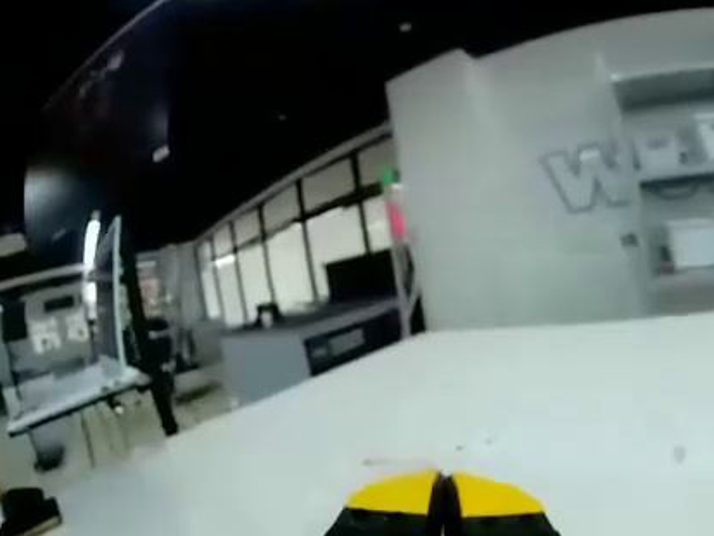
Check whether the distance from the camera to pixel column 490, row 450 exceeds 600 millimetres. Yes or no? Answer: No
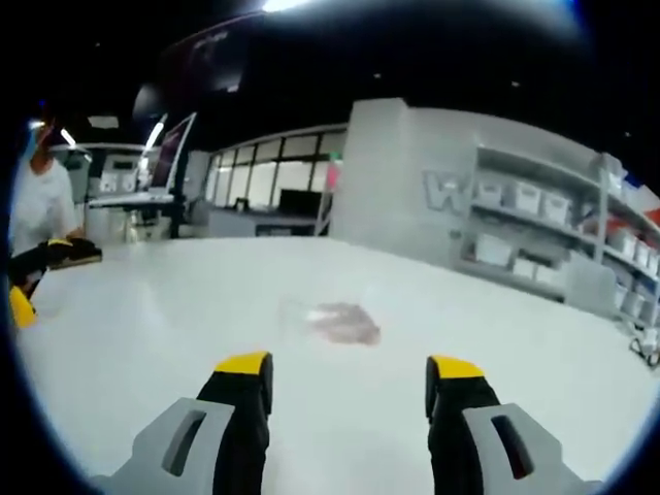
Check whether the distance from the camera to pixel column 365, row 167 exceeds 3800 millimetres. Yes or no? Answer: No
